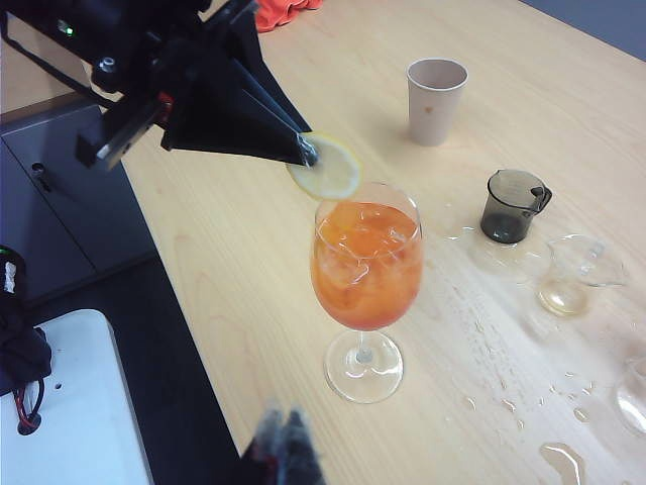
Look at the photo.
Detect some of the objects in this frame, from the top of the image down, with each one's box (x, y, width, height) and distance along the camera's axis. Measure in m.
1. white paper cup: [407, 58, 61, 88], 0.612 m
2. black measuring cup: [480, 170, 72, 74], 0.500 m
3. clear glass: [311, 183, 112, 220], 0.284 m
4. clear glass pitcher: [538, 234, 89, 81], 0.490 m

